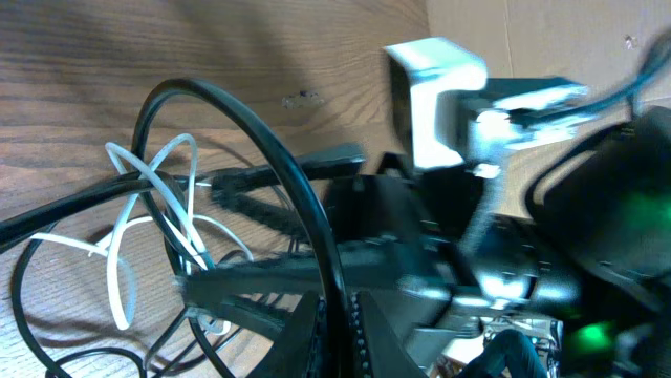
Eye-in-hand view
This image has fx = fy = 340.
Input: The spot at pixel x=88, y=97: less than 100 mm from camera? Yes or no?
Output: no
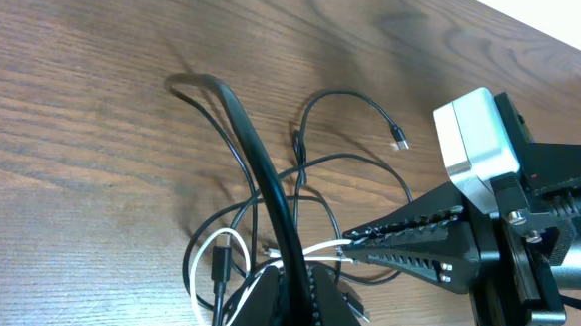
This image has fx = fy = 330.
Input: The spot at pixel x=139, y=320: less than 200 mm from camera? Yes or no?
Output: no
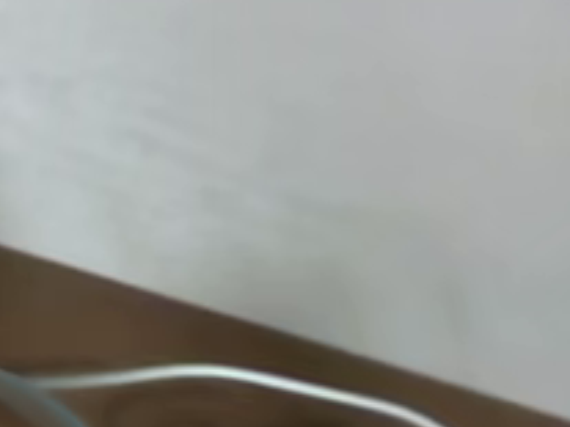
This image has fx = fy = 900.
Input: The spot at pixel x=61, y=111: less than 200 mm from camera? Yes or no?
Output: no
